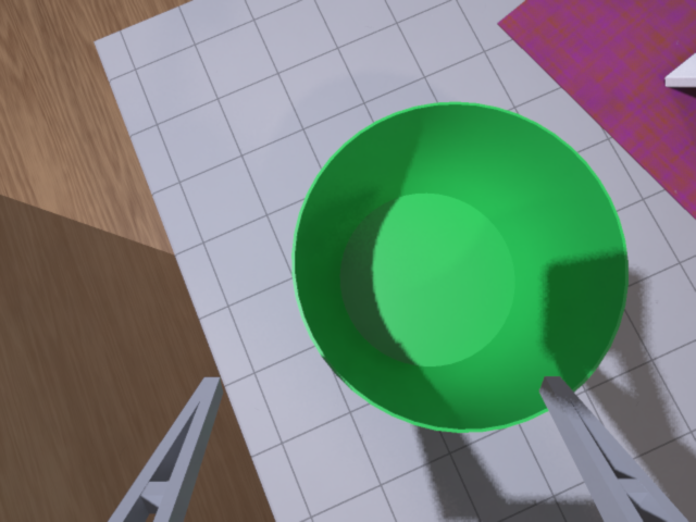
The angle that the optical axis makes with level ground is 82 deg.
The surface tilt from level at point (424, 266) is 0 deg.
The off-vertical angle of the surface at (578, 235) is 5 deg.
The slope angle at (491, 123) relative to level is 89 deg.
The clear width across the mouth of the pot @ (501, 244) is 0.13 m.
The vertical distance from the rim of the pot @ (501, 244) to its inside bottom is 0.08 m.
